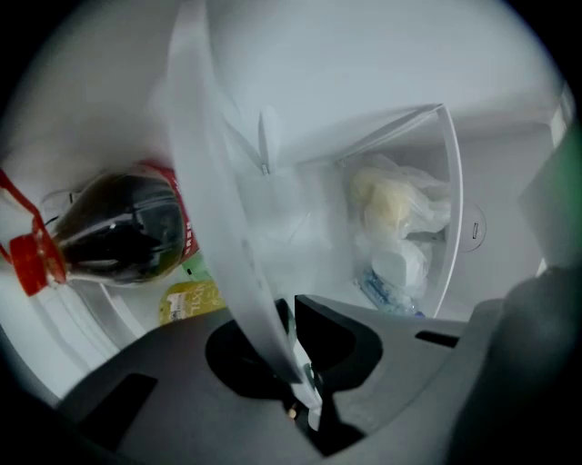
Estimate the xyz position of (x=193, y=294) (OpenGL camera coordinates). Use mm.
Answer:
(-116, -75, -133)

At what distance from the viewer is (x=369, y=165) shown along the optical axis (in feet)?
0.926

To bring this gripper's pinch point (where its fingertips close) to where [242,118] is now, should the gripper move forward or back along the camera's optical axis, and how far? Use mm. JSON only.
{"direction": "back", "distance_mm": 20}

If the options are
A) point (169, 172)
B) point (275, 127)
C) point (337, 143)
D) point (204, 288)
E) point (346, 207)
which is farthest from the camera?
point (346, 207)

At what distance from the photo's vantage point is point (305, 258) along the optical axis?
1.284ft

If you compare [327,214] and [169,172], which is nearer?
[169,172]

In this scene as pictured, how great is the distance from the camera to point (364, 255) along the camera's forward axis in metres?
0.367

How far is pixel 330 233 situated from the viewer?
0.384m

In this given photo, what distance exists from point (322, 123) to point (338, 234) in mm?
309

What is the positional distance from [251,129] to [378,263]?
345mm

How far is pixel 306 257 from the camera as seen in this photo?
1.283ft

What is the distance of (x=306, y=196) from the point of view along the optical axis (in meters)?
0.350

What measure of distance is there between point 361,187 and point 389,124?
15.9 cm

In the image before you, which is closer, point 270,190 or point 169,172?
point 169,172

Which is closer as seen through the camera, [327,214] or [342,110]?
[342,110]

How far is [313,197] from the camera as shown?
0.353m

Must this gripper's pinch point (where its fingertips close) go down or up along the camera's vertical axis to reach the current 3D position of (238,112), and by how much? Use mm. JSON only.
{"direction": "up", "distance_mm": 143}

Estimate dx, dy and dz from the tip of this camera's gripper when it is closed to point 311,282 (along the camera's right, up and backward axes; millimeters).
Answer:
(55, -109, -304)

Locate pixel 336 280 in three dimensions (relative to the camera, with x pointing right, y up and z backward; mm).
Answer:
(150, -162, -427)

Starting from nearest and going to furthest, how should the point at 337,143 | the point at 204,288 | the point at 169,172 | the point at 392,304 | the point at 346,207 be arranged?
the point at 169,172 < the point at 204,288 < the point at 337,143 < the point at 392,304 < the point at 346,207

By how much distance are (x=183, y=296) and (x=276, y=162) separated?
0.265 metres

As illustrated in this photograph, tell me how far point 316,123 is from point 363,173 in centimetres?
20.0

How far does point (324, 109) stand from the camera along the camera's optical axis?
100 millimetres

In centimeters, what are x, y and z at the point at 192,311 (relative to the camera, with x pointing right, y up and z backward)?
(-10.9, -8.9, -11.9)

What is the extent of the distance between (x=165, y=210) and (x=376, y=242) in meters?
0.353

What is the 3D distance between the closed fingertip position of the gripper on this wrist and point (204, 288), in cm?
11.8

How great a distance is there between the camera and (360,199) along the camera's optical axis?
30.0 cm
